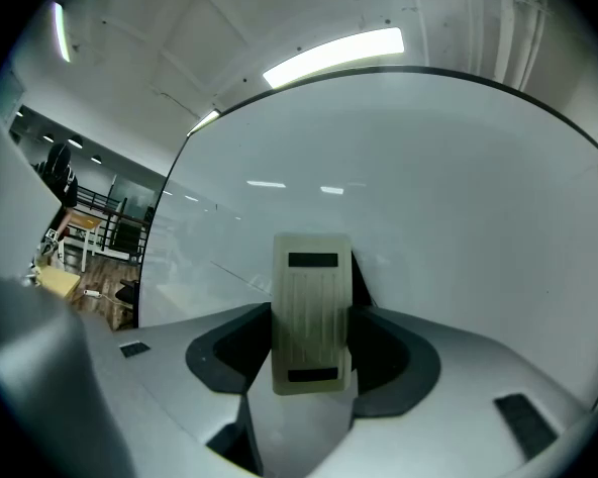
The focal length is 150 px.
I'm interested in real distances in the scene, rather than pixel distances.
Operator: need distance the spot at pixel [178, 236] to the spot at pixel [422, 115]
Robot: 442 millimetres.
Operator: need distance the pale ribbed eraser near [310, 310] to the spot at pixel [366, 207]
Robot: 94 millimetres.
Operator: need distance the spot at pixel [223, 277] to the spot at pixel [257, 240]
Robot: 70 millimetres.
